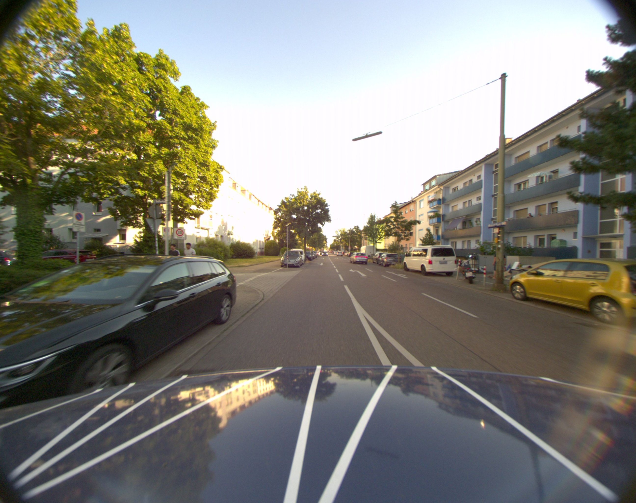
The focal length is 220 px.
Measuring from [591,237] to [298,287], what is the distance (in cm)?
2164

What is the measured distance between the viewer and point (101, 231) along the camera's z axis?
72.3 feet

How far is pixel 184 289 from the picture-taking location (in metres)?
3.65

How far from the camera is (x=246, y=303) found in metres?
7.09

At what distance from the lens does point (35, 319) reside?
7.86ft

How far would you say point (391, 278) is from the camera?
14171 mm

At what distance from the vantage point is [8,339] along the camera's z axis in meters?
1.98

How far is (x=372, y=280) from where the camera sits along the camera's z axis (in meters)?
12.4

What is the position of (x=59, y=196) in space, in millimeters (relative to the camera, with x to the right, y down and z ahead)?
(-12554, -2759, 10775)

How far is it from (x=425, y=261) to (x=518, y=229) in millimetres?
13925

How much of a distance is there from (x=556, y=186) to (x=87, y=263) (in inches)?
1435

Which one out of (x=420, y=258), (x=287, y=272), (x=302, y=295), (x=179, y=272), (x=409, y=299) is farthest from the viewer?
(x=287, y=272)

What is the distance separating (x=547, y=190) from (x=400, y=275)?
14.9m

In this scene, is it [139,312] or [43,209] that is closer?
[139,312]

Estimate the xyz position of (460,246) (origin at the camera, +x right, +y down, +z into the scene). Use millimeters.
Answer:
(20541, -1042, 32358)

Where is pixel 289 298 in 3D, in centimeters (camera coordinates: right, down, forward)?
(-105, 156, 781)

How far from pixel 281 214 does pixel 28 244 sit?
1848cm

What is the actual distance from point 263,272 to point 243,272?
1.59 m

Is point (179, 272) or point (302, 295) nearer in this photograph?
point (179, 272)

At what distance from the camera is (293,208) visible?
85.1ft

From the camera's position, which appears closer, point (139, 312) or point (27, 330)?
point (27, 330)

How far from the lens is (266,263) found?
25.7 meters

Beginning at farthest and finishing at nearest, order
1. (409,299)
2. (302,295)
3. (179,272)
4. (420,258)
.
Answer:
(420,258) > (302,295) > (409,299) > (179,272)
